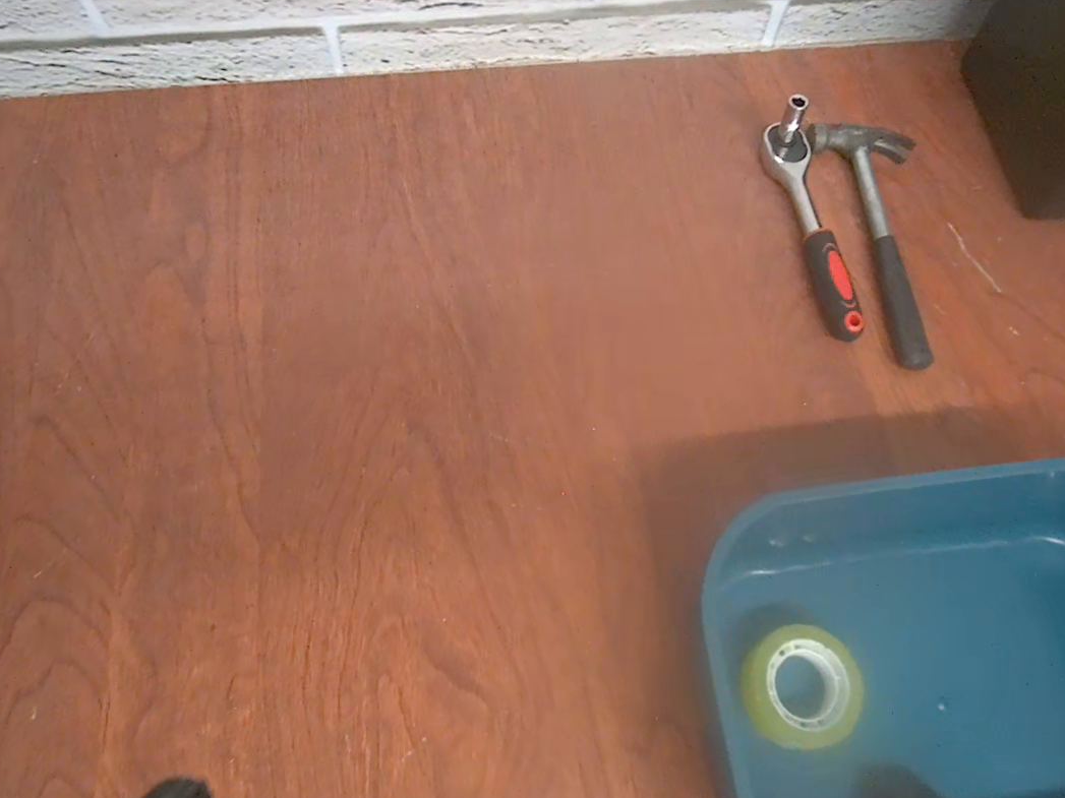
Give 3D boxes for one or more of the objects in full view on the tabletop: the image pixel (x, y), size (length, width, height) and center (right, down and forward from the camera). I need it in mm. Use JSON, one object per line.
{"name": "hammer", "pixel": [909, 345], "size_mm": [159, 62, 15], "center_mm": [214, -91, 415]}
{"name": "ratchet wrench", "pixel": [785, 149], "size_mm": [152, 31, 23], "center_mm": [167, -100, 415]}

